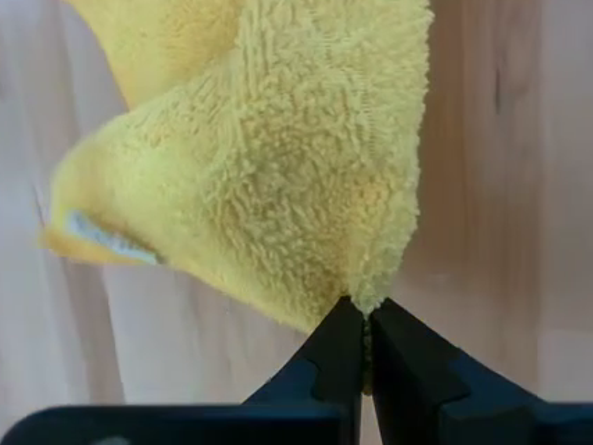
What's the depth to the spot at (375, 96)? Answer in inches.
That's 4.1 inches.
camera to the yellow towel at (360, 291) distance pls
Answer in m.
Depth: 0.101 meters.
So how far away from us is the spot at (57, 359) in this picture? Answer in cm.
Looks like 23.3 centimeters.
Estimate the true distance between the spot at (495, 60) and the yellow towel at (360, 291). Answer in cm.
I get 6.8 centimeters.
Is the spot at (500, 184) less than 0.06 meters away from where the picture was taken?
No.
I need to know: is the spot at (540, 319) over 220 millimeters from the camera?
No.
